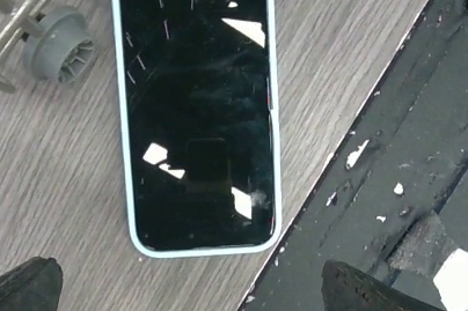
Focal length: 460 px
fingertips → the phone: 10.1 cm
